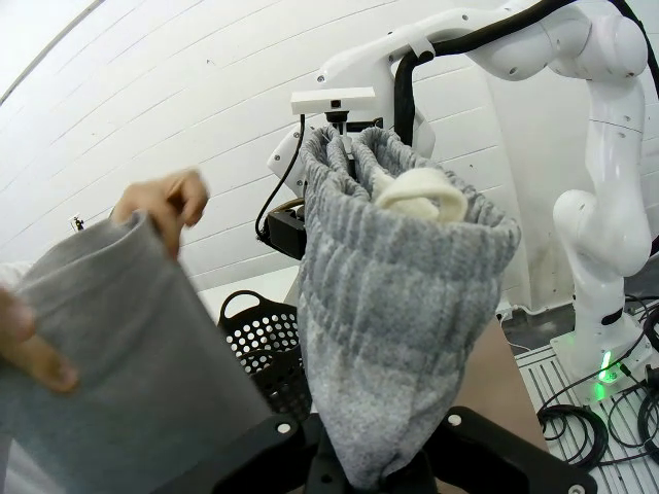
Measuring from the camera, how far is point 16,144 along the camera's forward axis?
71.32 inches

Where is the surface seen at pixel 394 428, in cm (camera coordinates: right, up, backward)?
(1.5, -3.9, -7.6)

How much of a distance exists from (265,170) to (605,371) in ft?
5.213

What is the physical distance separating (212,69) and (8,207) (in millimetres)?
1948

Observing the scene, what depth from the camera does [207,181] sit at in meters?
1.801

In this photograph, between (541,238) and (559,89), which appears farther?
(541,238)

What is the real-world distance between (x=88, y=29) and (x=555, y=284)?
2931 mm

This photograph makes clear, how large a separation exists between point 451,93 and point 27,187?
2.669 m

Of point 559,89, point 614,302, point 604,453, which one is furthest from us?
point 559,89

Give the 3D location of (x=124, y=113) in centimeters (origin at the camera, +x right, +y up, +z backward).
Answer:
(-108.3, 73.4, -168.6)

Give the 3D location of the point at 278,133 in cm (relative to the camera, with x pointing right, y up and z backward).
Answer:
(-23.0, 55.5, -167.7)

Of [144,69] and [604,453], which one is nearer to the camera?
[604,453]

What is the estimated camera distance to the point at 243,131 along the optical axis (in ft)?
5.526

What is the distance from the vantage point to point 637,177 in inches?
17.92

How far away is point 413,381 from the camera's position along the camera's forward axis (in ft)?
0.254

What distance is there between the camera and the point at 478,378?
63.7 centimetres

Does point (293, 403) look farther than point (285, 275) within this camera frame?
No

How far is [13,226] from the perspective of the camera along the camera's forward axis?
6.826ft

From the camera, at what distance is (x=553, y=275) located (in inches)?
68.09

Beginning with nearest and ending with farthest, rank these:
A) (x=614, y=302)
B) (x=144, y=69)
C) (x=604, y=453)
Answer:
(x=604, y=453) < (x=614, y=302) < (x=144, y=69)

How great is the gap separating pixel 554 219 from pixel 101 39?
7.139ft

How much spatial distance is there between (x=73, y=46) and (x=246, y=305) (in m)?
1.797

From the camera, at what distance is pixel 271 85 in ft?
5.219
